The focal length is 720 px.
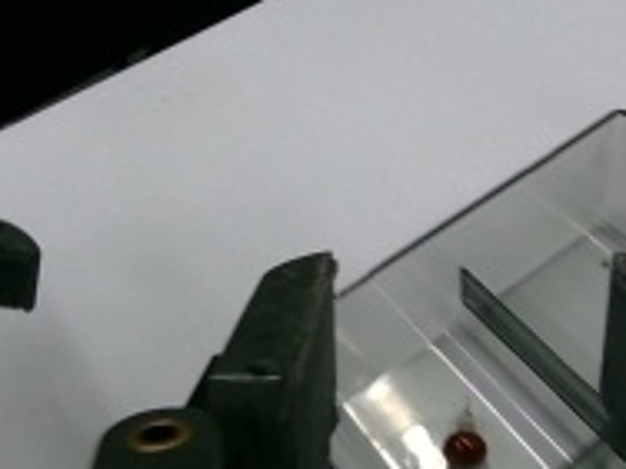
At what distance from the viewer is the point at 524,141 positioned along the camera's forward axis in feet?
0.837

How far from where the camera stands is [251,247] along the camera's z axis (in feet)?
0.831

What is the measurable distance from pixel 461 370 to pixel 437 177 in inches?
3.14

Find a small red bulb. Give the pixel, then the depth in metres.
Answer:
(464, 450), 0.179 metres

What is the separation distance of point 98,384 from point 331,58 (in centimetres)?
16.4

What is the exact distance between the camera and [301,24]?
13.16 inches

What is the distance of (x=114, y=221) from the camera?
279 millimetres

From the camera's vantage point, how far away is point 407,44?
1.009ft

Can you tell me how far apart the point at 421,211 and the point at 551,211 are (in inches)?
2.16

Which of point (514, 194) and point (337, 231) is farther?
point (337, 231)

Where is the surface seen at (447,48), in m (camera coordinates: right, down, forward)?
(0.057, -0.078, 0.300)

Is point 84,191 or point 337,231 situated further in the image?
point 84,191

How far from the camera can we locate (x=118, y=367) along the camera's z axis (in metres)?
0.234

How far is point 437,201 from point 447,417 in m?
0.082

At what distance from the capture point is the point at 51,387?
0.772 ft

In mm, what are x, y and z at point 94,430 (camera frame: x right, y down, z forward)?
(-63, 58, 221)

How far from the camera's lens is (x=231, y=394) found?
2.98 inches

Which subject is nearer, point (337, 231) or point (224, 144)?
point (337, 231)
